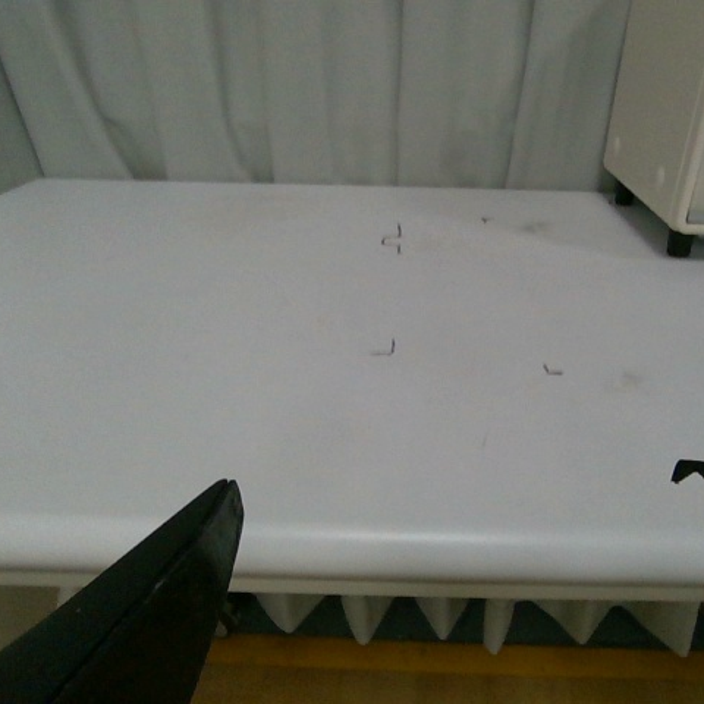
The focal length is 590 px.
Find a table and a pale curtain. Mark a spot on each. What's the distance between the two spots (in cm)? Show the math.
Table: at (239, 367), depth ~ 37.1 cm
Pale curtain: at (313, 88), depth ~ 61.5 cm
Offset across the image ~ 29.1 cm
Depth offset = 61.5 - 37.1 = 24.4 cm
Straight-line distance = sqrt(offset across the image**2 + depth offset**2) = sqrt(29.1**2 + 24.4**2) = 38.0 cm
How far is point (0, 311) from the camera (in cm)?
42.5
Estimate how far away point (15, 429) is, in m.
0.32
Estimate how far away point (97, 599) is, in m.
0.07
